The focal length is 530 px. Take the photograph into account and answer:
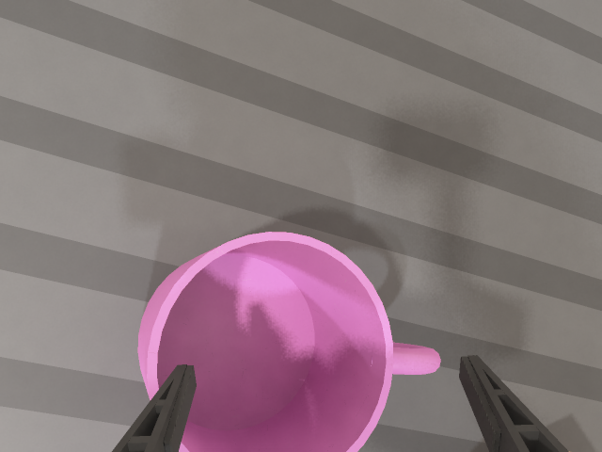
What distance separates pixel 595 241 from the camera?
0.329 metres

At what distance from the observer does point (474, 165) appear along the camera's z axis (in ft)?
1.005

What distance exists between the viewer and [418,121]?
297 mm

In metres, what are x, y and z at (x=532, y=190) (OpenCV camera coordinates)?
(0.139, -0.021, 0.318)

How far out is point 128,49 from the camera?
25.0 centimetres

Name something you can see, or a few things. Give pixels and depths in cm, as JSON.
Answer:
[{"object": "mug", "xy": [276, 347], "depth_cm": 25.1}]

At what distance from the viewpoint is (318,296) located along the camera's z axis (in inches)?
9.42

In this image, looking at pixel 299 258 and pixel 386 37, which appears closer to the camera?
pixel 299 258

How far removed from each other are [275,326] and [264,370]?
0.068 feet

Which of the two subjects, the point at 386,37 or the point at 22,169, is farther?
the point at 386,37

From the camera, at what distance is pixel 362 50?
291 millimetres

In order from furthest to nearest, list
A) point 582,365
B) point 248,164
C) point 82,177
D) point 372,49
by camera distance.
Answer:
point 582,365
point 372,49
point 248,164
point 82,177

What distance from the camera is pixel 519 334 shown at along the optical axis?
0.302 metres

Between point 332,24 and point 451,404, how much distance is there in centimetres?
21.3

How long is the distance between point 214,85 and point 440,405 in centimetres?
20.2

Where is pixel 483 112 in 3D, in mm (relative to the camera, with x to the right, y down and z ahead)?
(107, -67, 313)

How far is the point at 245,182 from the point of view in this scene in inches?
10.26

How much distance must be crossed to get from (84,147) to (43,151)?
0.017 meters
